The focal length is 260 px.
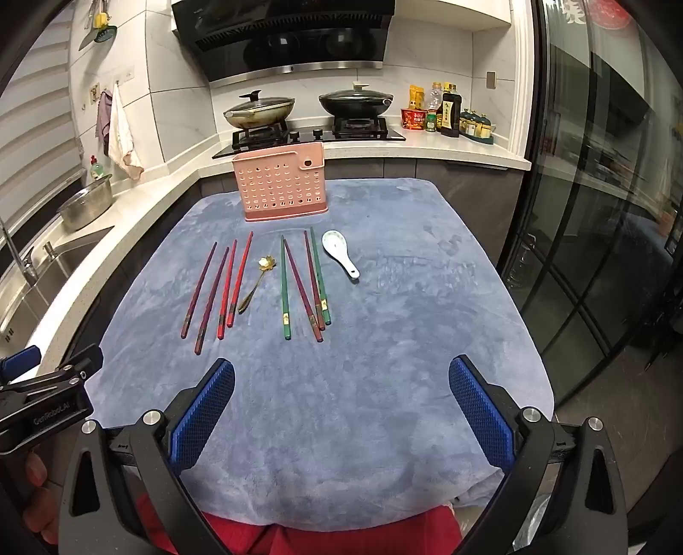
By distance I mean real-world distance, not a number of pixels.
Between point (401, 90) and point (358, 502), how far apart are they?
1.59 m

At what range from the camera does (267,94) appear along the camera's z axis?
1.09m

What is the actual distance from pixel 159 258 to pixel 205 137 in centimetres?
97.4

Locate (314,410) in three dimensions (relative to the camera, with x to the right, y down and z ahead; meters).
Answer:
(-0.030, 0.129, 0.256)

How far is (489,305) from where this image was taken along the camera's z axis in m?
0.35

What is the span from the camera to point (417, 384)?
27.2cm

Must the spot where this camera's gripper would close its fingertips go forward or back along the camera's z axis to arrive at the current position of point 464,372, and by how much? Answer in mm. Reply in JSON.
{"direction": "back", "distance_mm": 34}

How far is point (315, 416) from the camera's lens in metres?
0.25

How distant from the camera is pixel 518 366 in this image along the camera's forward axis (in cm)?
27.2

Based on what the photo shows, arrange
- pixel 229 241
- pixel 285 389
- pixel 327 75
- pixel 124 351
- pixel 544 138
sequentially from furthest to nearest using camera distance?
1. pixel 327 75
2. pixel 544 138
3. pixel 229 241
4. pixel 124 351
5. pixel 285 389

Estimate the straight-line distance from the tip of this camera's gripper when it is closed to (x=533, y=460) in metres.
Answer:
0.10

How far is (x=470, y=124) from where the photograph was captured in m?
1.04

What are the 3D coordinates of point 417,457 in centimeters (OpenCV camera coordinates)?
(7.2, 16.4, 21.1)

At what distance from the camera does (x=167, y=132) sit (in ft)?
2.43

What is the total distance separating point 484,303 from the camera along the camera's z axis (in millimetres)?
351

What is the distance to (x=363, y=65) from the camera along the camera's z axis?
97.2 cm

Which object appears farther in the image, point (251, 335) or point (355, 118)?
point (355, 118)

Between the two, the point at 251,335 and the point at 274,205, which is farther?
the point at 274,205

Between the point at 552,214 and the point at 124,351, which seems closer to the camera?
the point at 124,351

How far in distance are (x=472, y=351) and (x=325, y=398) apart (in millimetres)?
186

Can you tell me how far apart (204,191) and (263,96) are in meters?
0.69

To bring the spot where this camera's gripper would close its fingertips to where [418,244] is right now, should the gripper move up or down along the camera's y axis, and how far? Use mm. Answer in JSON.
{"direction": "up", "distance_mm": 115}

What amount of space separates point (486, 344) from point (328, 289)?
0.776 feet

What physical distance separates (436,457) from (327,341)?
18.7 centimetres

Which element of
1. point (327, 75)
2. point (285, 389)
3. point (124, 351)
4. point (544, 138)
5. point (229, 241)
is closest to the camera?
point (285, 389)

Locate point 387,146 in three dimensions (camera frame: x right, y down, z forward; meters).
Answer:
(0.154, -0.489, 0.816)

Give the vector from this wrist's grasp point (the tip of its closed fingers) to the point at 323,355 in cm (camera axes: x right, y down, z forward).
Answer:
(-2.4, 4.4, 17.8)
